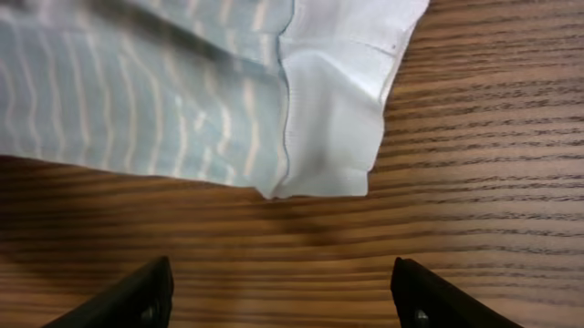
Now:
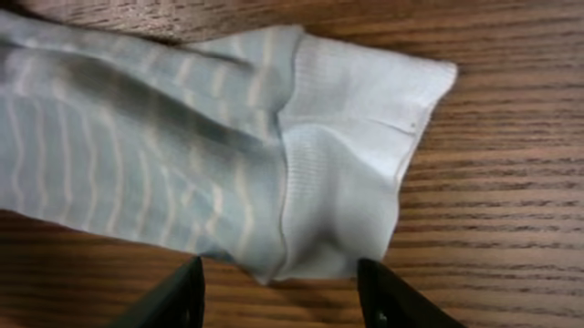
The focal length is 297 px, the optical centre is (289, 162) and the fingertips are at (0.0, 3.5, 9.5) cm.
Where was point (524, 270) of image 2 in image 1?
[473, 182]
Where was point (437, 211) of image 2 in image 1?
[404, 137]
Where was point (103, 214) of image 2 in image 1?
[120, 152]
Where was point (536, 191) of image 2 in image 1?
[480, 114]
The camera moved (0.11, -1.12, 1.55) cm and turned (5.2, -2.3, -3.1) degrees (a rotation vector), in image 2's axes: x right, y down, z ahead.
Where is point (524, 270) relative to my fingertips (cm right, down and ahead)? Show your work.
In image 1: (473, 182)
Lens distortion: small
Without the rotation = (473, 182) rotated by (-5.2, 2.3, 3.1) degrees = (490, 221)
Shift in y = 221 − 270 = -49 px
Pixels from centre = 221 − 162 = 59 px
Depth = (focal length × move down − pixels from centre × move ahead) ÷ shift = (297 × (-1.12) − 59 × 1.55) ÷ (-49) = (-332.64 − 91.45) ÷ (-49) = -424.09 ÷ (-49) = 8.7 cm
Right of the camera = (x − centre x) × depth ÷ focal length = (524 − 289) × 8.7 ÷ 297 = 6.9 cm
Down from the camera = (y − centre y) × depth ÷ focal length = (270 − 162) × 8.7 ÷ 297 = 3.2 cm
Offset = (right, down, depth) − fingertips = (6.9, 3.2, 8.7) − (0.0, 3.5, 9.5) = (6.9, -0.3, -0.8) cm
Would the fingertips close on that exact spot? no
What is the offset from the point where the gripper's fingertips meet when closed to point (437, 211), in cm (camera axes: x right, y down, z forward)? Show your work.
In image 1: (404, 137)
Lens distortion: small
Without the rotation = (404, 137) rotated by (-5.2, 2.3, 3.1) degrees = (418, 170)
Shift in y = 170 − 211 = -41 px
Pixels from centre = 170 − 162 = 8 px
Depth = (focal length × move down − pixels from centre × move ahead) ÷ shift = (297 × (-1.12) − 8 × 1.55) ÷ (-41) = (-332.64 − 12.4) ÷ (-41) = -345.04 ÷ (-41) = 8.4 cm
Right of the camera = (x − centre x) × depth ÷ focal length = (437 − 289) × 8.4 ÷ 297 = 4.2 cm
Down from the camera = (y − centre y) × depth ÷ focal length = (211 − 162) × 8.4 ÷ 297 = 1.4 cm
Offset = (right, down, depth) − fingertips = (4.2, 1.4, 8.4) − (0.0, 3.5, 9.5) = (4.2, -2.1, -1.1) cm
Would the fingertips close on that exact spot? no
